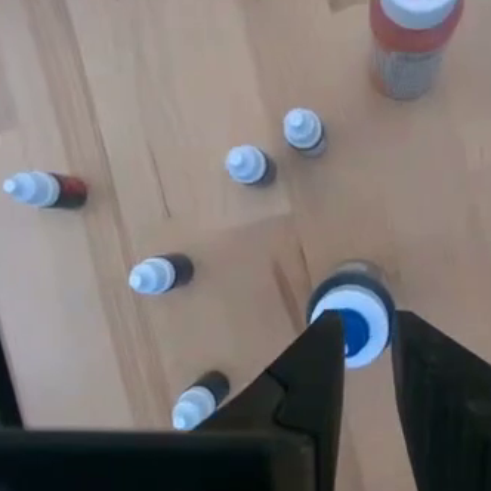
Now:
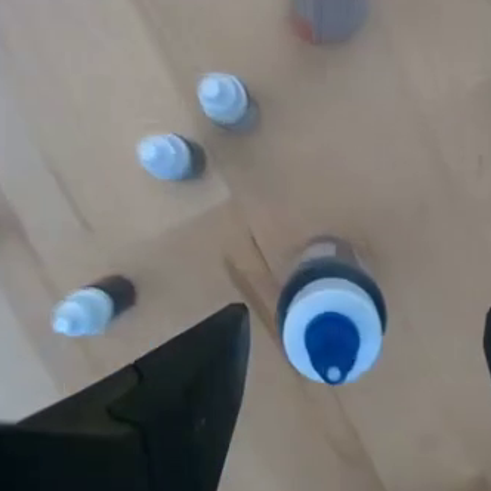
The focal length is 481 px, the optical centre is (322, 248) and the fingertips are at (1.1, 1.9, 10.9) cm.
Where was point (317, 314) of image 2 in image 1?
[341, 307]
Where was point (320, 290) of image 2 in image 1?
[346, 288]
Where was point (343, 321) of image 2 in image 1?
[360, 318]
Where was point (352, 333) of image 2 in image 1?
[365, 329]
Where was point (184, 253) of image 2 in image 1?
[241, 248]
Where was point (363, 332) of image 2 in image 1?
[373, 330]
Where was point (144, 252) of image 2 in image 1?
[208, 239]
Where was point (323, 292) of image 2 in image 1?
[348, 290]
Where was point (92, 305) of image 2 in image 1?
[160, 272]
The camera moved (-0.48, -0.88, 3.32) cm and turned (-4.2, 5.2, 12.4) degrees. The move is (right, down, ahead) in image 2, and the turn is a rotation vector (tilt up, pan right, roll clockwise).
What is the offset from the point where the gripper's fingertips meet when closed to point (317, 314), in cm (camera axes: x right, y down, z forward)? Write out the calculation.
Same point in image 1: (341, 307)
Lens distortion: small
Without the rotation = (341, 307) rotated by (4.2, -5.2, -12.4) degrees = (306, 271)
Parallax in y = 271 - 314 = -43 px
Pixels from centre = 271 - 248 = 23 px
Depth = (focal length · move down - pixels from centre · move ahead) / parallax = (481 · (-0.88) - 23 · 3.32) / (-43) = (-423.28 - 76.36) / (-43) = -499.64 / (-43) = 11.6 cm
Right of the camera = (x - centre x) · depth / focal length = (317 - 322) · 11.6 / 481 = -0.1 cm
Down from the camera = (y - centre y) · depth / focal length = (314 - 248) · 11.6 / 481 = 1.6 cm
Offset = (right, down, depth) - fingertips = (-0.1, 1.6, 11.6) - (1.1, 1.9, 10.9) = (-1.2, -0.3, 0.7) cm
Would the fingertips close on that exact spot? maybe
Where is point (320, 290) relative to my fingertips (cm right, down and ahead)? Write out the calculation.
Same point in image 1: (346, 288)
Lens distortion: small
Without the rotation = (346, 288) rotated by (4.2, -5.2, -12.4) degrees = (307, 252)
Parallax in y = 252 - 290 = -38 px
Pixels from centre = 252 - 248 = 4 px
Depth = (focal length · move down - pixels from centre · move ahead) / parallax = (481 · (-0.88) - 4 · 3.32) / (-38) = (-423.28 - 13.28) / (-38) = -436.56 / (-38) = 11.5 cm
Right of the camera = (x - centre x) · depth / focal length = (320 - 322) · 11.5 / 481 = 0.0 cm
Down from the camera = (y - centre y) · depth / focal length = (290 - 248) · 11.5 / 481 = 1.0 cm
Offset = (right, down, depth) - fingertips = (0.0, 1.0, 11.5) - (1.1, 1.9, 10.9) = (-1.1, -0.9, 0.6) cm
Would the fingertips close on that exact spot? maybe
